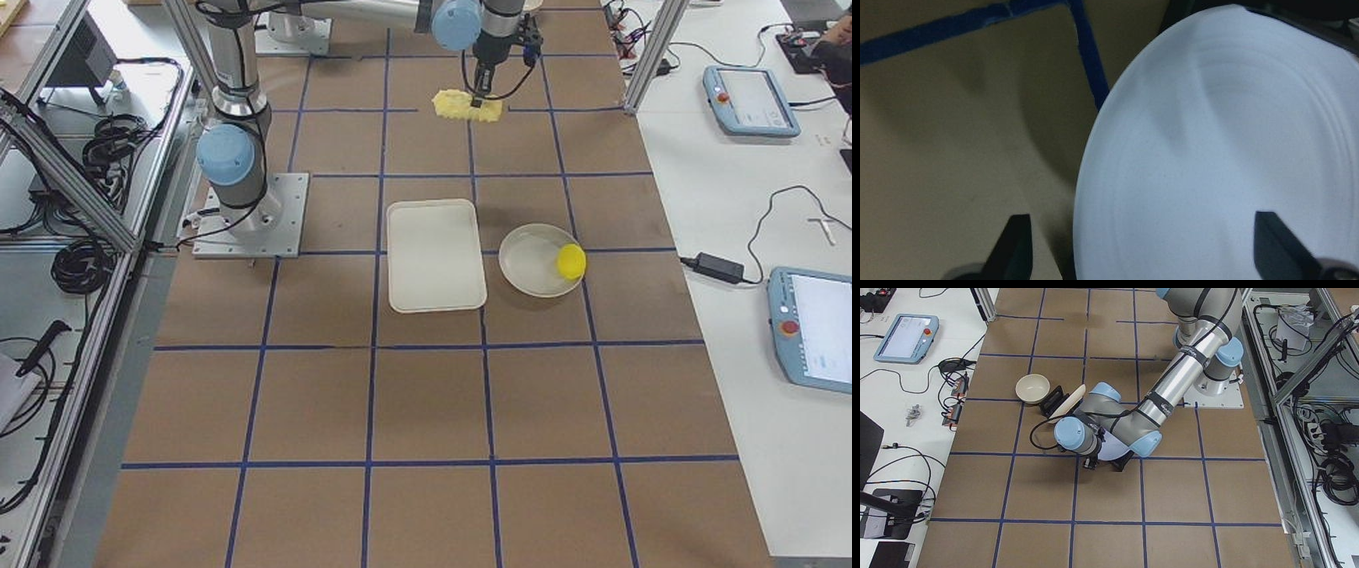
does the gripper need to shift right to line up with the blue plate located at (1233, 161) yes
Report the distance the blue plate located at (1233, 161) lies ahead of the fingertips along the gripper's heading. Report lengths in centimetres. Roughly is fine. 6 cm
